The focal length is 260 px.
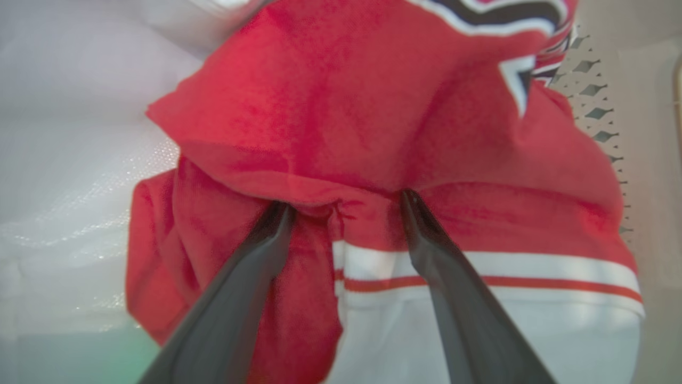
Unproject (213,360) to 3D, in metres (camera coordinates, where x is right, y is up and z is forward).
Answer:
(-0.027, -0.038, 0.054)

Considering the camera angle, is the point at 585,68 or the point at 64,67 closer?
the point at 64,67

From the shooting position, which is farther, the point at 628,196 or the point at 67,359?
the point at 628,196

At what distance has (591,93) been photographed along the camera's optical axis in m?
0.125

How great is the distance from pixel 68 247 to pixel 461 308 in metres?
0.135

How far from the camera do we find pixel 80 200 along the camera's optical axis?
0.304ft

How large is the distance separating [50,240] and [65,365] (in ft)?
0.148

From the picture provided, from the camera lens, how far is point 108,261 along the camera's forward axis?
99mm

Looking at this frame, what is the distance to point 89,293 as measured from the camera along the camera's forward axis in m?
0.094

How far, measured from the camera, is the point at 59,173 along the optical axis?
86 mm

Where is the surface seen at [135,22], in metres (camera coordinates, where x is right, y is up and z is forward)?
(-0.062, 0.048, 0.075)

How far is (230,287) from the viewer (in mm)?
66

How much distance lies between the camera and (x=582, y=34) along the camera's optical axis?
0.117 m

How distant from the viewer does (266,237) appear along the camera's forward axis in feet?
0.267

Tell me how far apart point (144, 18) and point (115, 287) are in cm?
9.7

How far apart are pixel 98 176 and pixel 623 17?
22.4cm

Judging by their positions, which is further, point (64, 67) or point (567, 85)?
point (567, 85)
